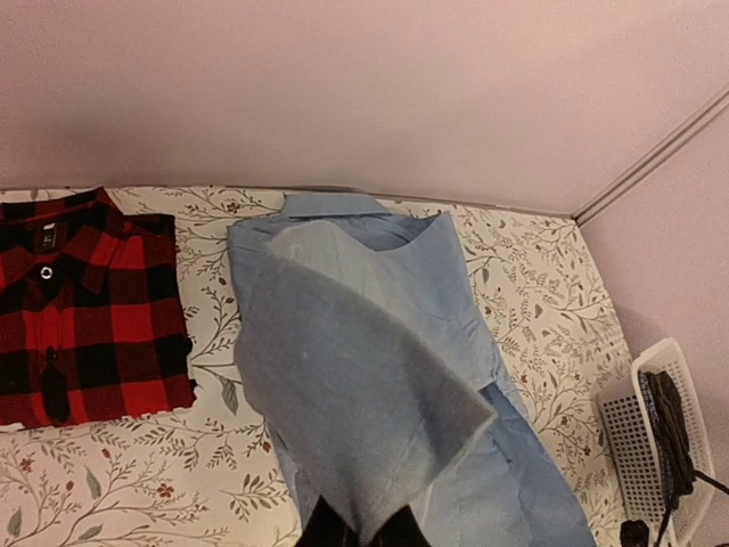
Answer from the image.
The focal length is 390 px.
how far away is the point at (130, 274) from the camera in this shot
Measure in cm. 33.0
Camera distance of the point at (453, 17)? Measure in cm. 32.3
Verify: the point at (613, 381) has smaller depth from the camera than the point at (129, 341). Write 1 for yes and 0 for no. 0
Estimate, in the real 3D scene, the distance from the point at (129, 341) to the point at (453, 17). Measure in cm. 43.2
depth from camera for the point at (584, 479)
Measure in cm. 47.1
